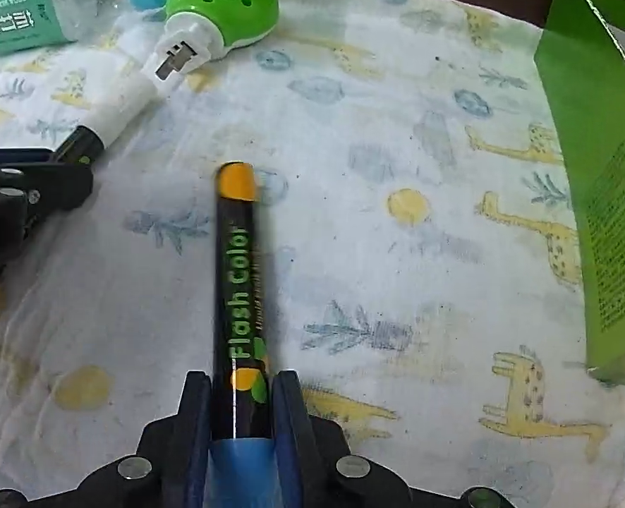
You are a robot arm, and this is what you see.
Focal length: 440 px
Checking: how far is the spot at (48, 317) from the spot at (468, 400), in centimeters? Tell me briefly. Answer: 14.1 centimeters
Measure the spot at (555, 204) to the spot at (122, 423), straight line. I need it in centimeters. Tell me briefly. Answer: I'd say 18.8 centimeters.
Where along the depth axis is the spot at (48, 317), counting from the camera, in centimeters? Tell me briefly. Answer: Maybe 12.8 centimeters.
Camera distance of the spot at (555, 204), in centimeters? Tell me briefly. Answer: 17.1 centimeters.
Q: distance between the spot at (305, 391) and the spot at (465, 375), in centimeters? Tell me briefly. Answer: I get 5.2 centimeters.
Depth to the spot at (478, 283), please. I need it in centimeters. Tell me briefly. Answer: The spot at (478, 283) sits about 14.7 centimeters away.
